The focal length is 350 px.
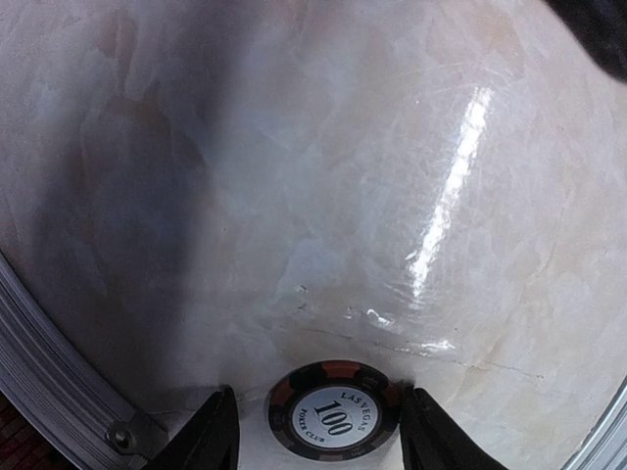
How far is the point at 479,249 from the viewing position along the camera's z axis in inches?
3.39

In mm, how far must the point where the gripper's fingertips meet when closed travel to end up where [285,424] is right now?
12

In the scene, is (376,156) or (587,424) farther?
(587,424)

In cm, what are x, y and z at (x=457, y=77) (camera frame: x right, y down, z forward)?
(3.6, -4.0, 7.7)

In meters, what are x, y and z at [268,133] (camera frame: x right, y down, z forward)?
(-0.011, -0.024, 0.080)

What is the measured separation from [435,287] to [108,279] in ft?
0.30

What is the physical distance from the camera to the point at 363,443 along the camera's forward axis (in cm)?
9.7

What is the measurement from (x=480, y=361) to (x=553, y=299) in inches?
1.21

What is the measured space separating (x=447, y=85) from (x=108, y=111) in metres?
0.09

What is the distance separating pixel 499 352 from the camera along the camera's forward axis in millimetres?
93

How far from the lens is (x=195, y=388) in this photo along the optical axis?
0.309ft

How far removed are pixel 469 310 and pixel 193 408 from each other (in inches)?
3.51

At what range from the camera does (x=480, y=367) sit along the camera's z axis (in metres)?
0.09

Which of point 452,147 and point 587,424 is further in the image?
point 587,424

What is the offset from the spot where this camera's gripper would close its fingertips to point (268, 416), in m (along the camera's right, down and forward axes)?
(-0.015, 0.004, 0.001)

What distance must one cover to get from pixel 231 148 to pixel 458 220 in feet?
0.20

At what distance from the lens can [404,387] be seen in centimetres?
9.5

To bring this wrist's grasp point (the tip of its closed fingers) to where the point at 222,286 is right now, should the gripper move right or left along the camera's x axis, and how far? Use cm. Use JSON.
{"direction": "left", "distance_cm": 2.5}

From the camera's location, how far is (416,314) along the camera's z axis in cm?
9.0

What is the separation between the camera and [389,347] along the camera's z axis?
3.61 inches

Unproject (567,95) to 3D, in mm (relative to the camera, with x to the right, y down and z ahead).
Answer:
(75, -41, 77)

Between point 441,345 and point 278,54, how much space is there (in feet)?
0.29

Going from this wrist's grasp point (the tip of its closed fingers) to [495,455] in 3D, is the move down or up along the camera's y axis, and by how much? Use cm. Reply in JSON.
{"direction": "down", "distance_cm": 3.5}

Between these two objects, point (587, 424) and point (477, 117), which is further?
point (587, 424)

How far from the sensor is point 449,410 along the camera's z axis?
0.10m
